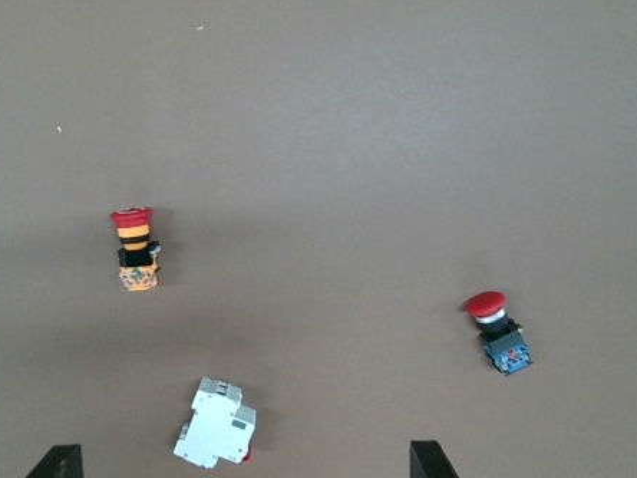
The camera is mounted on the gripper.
- please estimate depth for the spot at (634, 253)
Round it. Use a full sentence.
- The camera sees the spot at (634, 253) at a depth of 58 cm.
- please estimate depth for the spot at (636, 421)
Round it. Use a full sentence.
- The camera sees the spot at (636, 421) at a depth of 60 cm.
- please estimate depth for the white breaker at (215, 425)
Round it. Use a full sentence.
- The camera sees the white breaker at (215, 425) at a depth of 54 cm.
- please estimate depth for the spot at (544, 394)
Round it. Use a full sentence.
- The camera sees the spot at (544, 394) at a depth of 59 cm.
- please estimate depth for the spot at (217, 79)
Round it. Use a full sentence.
- The camera sees the spot at (217, 79) at a depth of 53 cm.
- please estimate depth for the spot at (393, 343)
Round it. Use a full sentence.
- The camera sees the spot at (393, 343) at a depth of 57 cm.
- Guess how far the spot at (251, 172) is from the lens. Round it. Use a full sentence.
- The distance from the camera to the spot at (251, 172) comes out to 54 cm.
